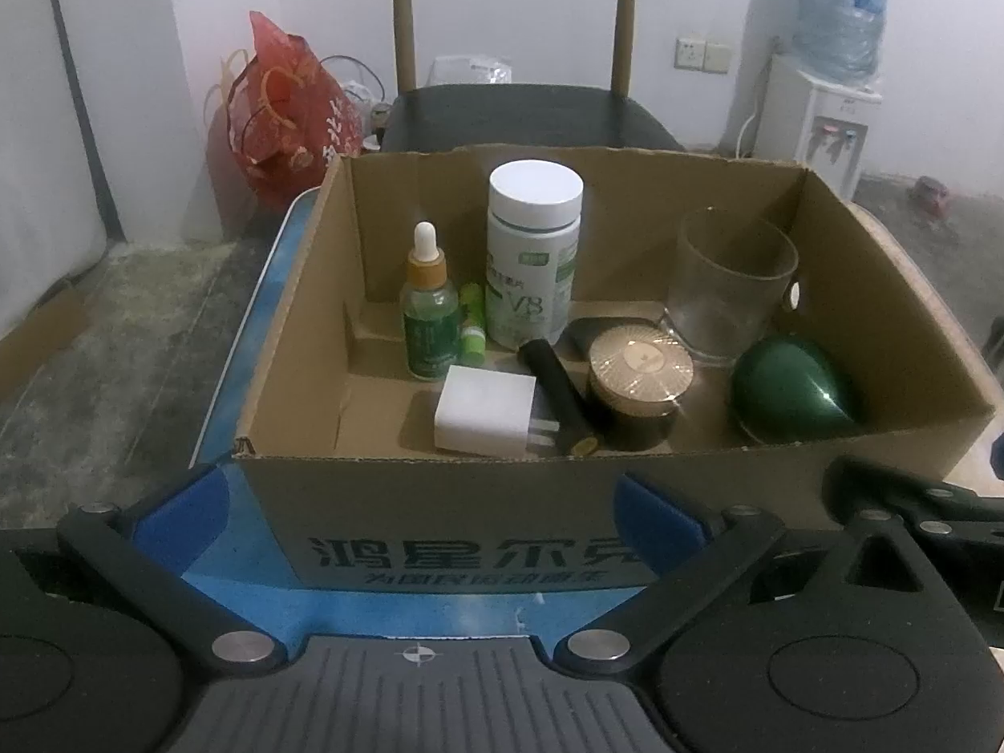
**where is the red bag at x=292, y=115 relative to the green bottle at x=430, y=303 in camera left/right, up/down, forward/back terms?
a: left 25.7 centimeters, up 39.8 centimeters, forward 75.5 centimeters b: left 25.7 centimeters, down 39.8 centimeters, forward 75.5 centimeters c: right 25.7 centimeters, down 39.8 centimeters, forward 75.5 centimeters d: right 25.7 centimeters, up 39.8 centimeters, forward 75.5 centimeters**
a

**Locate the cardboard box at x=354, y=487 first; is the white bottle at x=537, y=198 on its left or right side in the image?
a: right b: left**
a

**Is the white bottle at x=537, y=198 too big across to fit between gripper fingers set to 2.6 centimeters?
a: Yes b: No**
a

